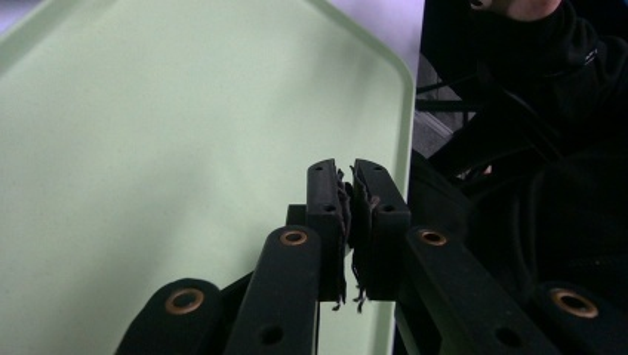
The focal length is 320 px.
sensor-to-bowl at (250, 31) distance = not in the image
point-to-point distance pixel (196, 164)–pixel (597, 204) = 350 millimetres
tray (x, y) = (148, 148)
